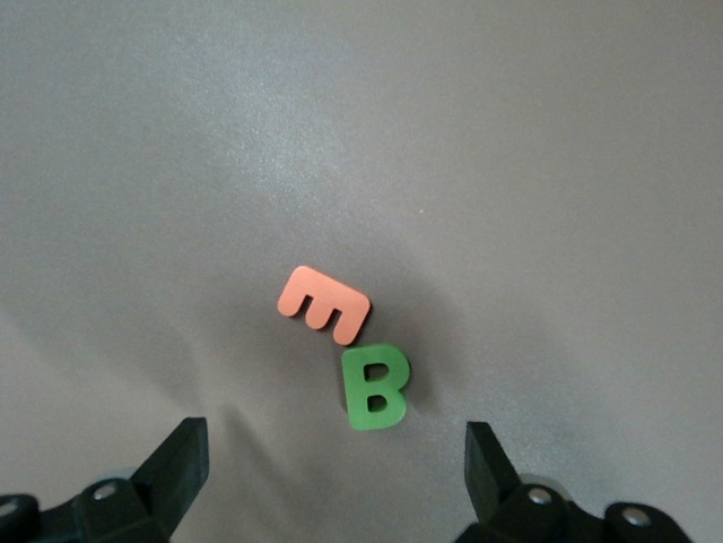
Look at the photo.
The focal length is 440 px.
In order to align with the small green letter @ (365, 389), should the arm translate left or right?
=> Right, no doubt.
